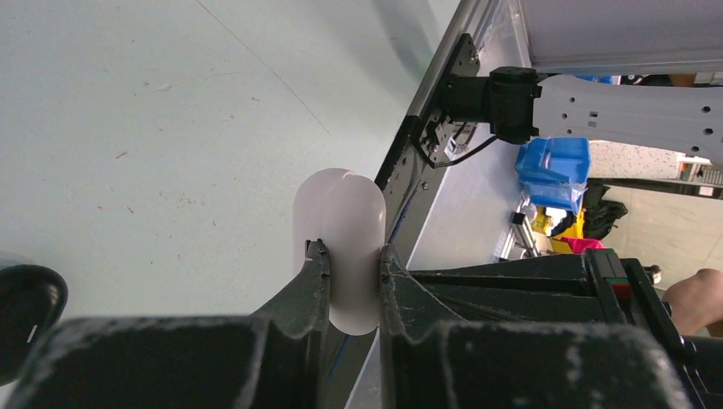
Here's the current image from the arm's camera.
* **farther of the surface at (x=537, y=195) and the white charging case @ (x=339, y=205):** The surface at (x=537, y=195)
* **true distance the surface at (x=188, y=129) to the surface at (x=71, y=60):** 8 cm
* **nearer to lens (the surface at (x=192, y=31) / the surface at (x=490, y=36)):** The surface at (x=192, y=31)
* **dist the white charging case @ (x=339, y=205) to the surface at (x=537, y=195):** 87 cm
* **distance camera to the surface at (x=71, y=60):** 21 cm
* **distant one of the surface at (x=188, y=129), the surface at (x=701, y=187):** The surface at (x=701, y=187)
